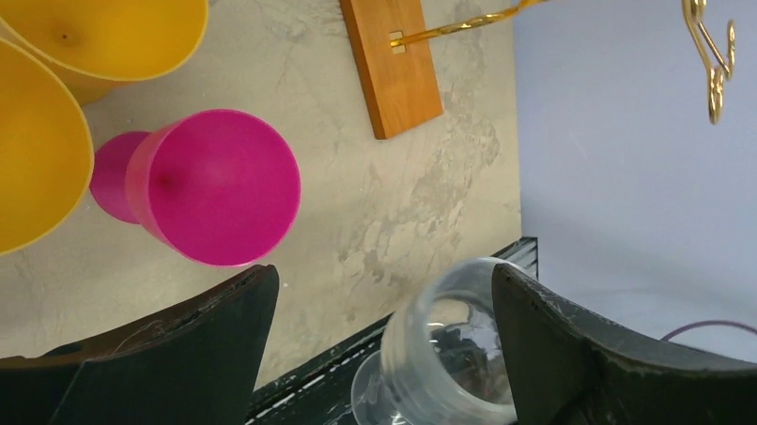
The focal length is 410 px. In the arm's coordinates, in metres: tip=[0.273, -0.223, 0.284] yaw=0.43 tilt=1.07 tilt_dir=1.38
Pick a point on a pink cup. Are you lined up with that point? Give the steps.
Pink cup: pixel (197, 180)
Where the gripper would land if it went straight down: (224, 239)
Gap right in the picture ~ 0.008 m, ignoring height (the point only appears left of the landing spot because of the viewpoint)
Gap up in the picture ~ 0.037 m
Picture right, in the arm's axes = (cos(yaw), sin(yaw)) = (cos(0.43), sin(0.43)) = (0.909, 0.417)
Picture up, in the arm's axes = (-sin(yaw), cos(yaw)) = (-0.417, 0.909)
Move = gap right * picture right + gap up * picture up = 0.008 * (0.909, 0.417) + 0.037 * (-0.417, 0.909) = (-0.008, 0.037) m
Target = tip + move = (0.273, -0.223) + (-0.008, 0.037) = (0.265, -0.186) m
Distance to move = sqrt((-0.008)**2 + 0.037**2) = 0.038 m
Lined up (within 0.02 m)? 0.038 >= 0.02, so no
